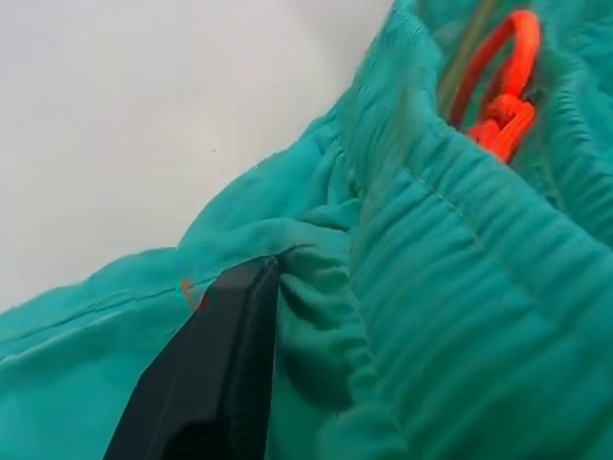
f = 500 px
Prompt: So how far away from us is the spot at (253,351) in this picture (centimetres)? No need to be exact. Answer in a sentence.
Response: The spot at (253,351) appears at a camera distance of 7cm.

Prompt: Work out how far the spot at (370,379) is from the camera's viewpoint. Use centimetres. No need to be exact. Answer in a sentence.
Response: The spot at (370,379) sits 7cm from the camera.

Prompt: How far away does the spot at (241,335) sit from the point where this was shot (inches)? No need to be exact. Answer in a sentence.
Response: Relative to the camera, the spot at (241,335) sits at a depth of 3in.

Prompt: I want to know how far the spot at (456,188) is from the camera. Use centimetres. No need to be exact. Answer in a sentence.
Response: Measured from the camera, the spot at (456,188) is 7cm away.

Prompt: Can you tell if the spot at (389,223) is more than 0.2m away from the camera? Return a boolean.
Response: false

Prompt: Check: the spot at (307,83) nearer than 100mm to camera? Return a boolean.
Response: false

